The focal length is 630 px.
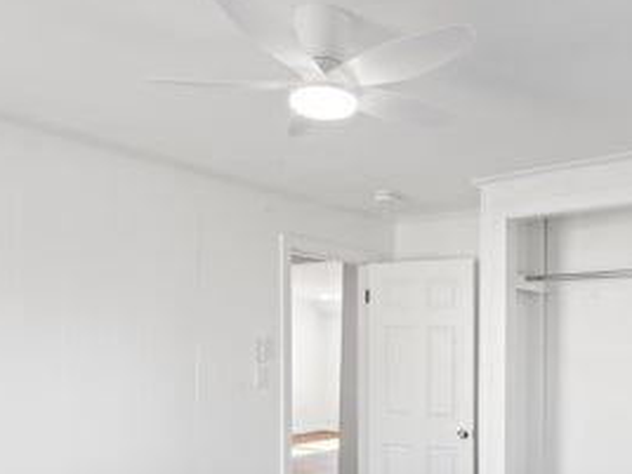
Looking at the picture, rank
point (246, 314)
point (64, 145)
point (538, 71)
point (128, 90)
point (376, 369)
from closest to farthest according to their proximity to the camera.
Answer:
point (538, 71) < point (128, 90) < point (64, 145) < point (246, 314) < point (376, 369)

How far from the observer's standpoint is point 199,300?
3.54 metres

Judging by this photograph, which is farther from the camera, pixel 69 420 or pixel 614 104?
pixel 69 420

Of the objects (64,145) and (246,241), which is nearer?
(64,145)

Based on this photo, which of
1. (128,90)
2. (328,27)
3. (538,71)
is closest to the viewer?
(328,27)

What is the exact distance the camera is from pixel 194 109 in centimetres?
279

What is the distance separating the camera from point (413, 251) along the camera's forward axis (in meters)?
4.69

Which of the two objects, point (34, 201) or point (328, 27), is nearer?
point (328, 27)

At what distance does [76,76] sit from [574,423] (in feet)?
10.3

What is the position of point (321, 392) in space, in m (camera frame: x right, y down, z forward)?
(0.16, 2.75, 10.97)

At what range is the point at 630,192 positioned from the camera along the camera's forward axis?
3009mm

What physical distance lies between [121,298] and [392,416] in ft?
6.61

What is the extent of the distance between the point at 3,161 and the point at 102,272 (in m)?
0.59

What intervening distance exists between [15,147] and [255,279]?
4.37 feet

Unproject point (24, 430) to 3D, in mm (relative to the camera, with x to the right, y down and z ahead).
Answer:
(-1187, 836, 2847)

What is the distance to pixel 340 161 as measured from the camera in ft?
11.0

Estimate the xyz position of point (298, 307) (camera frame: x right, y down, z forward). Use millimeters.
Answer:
(-209, 1224, 10695)

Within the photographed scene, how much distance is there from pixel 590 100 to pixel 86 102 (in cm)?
195

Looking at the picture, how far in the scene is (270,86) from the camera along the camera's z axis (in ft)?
6.08

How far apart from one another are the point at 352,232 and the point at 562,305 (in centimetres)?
152

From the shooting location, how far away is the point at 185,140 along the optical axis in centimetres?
318

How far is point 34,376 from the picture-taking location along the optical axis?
9.56 feet

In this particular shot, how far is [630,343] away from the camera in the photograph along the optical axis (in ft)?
11.3
